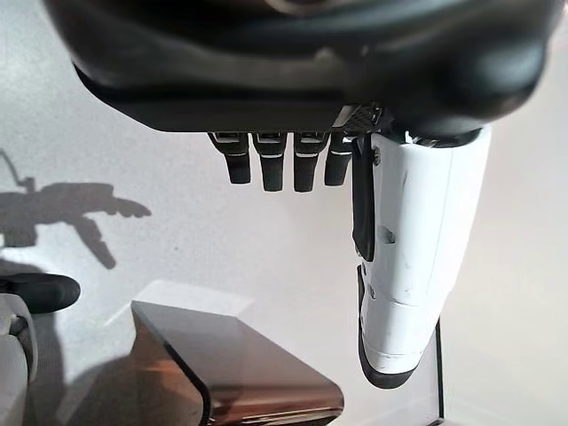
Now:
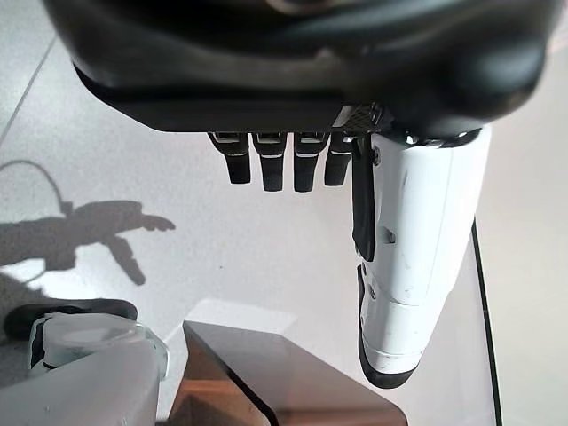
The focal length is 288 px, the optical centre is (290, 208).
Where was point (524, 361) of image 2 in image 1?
[466, 350]
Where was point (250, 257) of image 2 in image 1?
[209, 240]
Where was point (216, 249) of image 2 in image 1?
[173, 230]
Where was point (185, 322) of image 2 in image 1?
[133, 302]
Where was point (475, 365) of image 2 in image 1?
[423, 352]
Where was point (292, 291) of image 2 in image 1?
[251, 276]
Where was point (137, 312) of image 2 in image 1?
[79, 289]
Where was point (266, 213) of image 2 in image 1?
[229, 196]
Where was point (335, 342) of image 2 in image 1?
[290, 326]
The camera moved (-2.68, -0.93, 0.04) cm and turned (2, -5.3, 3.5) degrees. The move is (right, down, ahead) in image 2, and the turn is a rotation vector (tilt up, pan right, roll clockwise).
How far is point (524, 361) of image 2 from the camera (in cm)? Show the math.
In image 1: (466, 350)
Lens distortion: small
Without the rotation = (466, 350) rotated by (-2, 5.3, -3.5) degrees = (518, 360)
Shift in x = 518 - 524 = -6 px, too small to triangulate
Estimated depth ~ 132.6 cm
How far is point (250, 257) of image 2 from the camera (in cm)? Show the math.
In image 1: (209, 240)
Lens distortion: small
Without the rotation = (209, 240) rotated by (-2, 5.3, -3.5) degrees = (239, 253)
Shift in x = 239 - 250 = -11 px
Pixels from centre = 239 - 290 = -51 px
Depth = (focal length * move right - pixels from centre * move ahead) / shift = (288 * (-2.68) - (-51) * 0.04) / (-11) = (-771.84 - (-2.04)) / (-11) = -769.8 / (-11) = 70.0 cm
